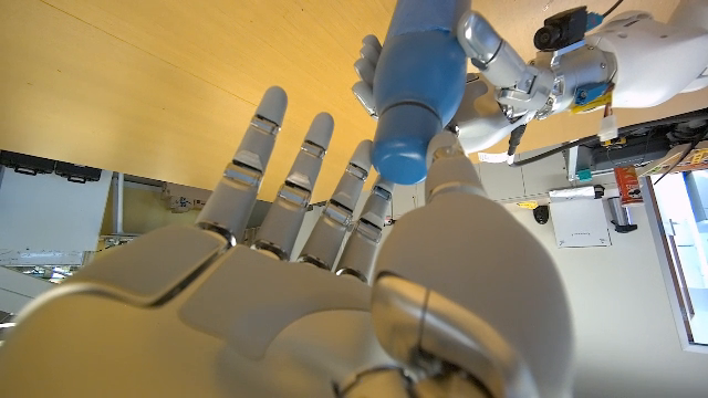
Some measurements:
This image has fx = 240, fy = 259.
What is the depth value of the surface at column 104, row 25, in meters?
It's about 0.466 m away.
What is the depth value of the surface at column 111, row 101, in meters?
It's about 0.694 m away.
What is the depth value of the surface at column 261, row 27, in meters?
It's about 0.490 m away.
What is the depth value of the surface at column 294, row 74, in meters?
It's about 0.618 m away.
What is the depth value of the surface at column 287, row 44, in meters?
It's about 0.534 m away.
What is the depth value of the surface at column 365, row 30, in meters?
It's about 0.504 m away.
